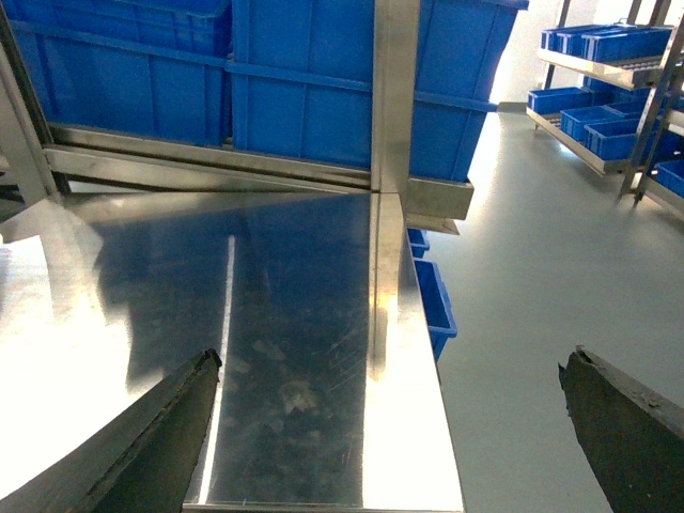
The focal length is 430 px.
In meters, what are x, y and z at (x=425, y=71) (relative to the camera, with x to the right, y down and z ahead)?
(0.135, -0.335, 0.731)

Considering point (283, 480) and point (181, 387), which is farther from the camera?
point (283, 480)

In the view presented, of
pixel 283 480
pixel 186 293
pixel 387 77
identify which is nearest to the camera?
pixel 283 480

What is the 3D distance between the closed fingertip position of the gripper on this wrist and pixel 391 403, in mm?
272

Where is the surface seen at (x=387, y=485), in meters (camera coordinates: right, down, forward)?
(0.028, 0.151, 0.293)

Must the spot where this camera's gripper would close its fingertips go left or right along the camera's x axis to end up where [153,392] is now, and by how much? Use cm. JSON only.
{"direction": "left", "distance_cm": 4.8}

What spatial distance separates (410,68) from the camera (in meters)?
0.65

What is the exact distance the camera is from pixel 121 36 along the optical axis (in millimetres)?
768

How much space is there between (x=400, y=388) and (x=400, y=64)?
50.0 cm

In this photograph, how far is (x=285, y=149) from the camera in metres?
0.81

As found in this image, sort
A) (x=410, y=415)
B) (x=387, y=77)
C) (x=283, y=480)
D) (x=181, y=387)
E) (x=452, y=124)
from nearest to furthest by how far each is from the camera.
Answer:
(x=181, y=387) < (x=283, y=480) < (x=410, y=415) < (x=387, y=77) < (x=452, y=124)

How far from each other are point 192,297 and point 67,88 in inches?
24.32

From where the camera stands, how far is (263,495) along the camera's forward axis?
0.29m

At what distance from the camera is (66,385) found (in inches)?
14.54

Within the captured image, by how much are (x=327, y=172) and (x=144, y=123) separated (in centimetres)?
38.4

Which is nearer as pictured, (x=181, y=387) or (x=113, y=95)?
(x=181, y=387)

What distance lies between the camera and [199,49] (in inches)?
30.69

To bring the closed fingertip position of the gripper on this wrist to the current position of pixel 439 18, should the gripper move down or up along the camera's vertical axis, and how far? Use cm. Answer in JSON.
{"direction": "up", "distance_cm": 42.3}

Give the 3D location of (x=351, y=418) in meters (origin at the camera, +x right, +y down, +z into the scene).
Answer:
(0.003, 0.122, 0.342)

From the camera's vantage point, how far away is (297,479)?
297 millimetres

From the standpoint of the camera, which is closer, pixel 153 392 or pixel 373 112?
pixel 153 392

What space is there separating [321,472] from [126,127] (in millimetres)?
812

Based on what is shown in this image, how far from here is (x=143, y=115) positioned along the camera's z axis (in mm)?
838

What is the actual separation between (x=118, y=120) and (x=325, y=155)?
16.55 inches

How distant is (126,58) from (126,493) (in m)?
0.91

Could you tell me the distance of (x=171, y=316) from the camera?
0.46 m

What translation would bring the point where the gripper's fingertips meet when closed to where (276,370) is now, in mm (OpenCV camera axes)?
(-73, 72, 287)
